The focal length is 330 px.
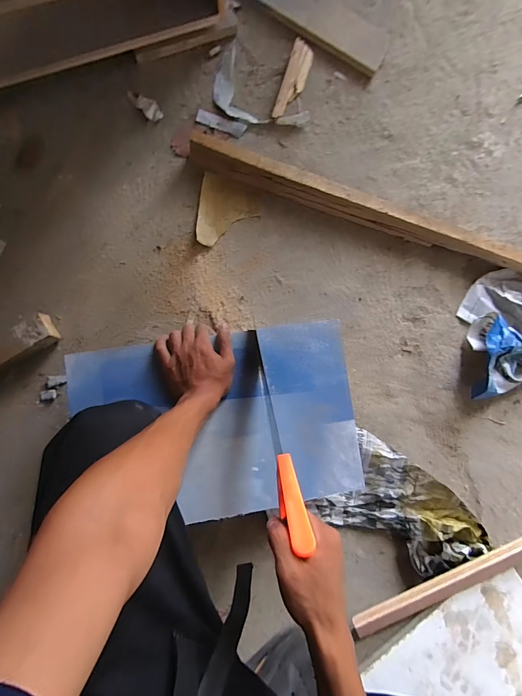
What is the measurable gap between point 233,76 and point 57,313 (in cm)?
54.3

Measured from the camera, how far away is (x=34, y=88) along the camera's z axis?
0.578m

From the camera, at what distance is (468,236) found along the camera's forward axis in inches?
23.99

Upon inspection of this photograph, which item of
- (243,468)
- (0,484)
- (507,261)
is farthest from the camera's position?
(507,261)

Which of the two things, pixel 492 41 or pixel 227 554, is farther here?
pixel 492 41

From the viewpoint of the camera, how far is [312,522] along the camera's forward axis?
33.0 centimetres

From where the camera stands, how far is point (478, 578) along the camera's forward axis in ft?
1.956

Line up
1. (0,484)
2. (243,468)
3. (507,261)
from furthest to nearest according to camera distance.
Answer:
(507,261)
(0,484)
(243,468)

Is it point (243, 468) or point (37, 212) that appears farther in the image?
point (37, 212)

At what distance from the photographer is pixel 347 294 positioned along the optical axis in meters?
0.631

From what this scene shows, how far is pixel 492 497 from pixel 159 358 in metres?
0.681

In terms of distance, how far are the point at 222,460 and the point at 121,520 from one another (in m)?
0.275

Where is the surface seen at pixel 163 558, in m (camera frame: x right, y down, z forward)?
(-0.107, 0.233, 0.365)

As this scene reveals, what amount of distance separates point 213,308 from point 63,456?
1.076 ft

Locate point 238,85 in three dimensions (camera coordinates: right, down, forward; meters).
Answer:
(-0.043, -0.492, 0.619)

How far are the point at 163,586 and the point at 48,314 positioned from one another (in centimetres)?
46.5

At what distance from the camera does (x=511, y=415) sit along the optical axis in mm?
657

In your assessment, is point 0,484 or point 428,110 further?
point 428,110

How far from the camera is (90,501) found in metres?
0.232

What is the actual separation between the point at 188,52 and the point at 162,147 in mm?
189

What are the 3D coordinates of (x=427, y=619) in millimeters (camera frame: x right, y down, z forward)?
(301, 492, 597)

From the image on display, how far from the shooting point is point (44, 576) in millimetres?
186

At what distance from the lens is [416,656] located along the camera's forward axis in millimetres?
586
